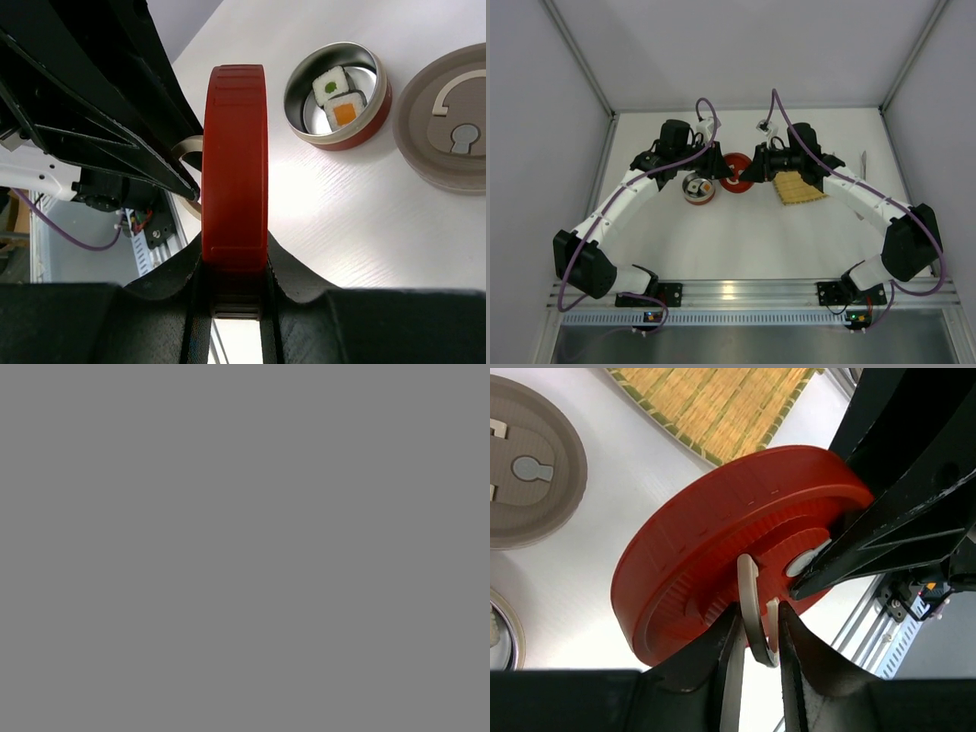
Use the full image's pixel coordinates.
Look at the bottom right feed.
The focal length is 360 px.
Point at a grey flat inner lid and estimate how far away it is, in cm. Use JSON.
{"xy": [513, 471], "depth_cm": 24.3}
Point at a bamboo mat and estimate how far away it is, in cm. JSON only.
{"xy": [706, 388], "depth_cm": 39.1}
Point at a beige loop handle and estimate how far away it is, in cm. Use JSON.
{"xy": [747, 586], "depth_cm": 12.2}
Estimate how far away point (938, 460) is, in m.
0.12
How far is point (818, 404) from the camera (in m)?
0.49
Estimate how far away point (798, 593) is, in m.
0.16
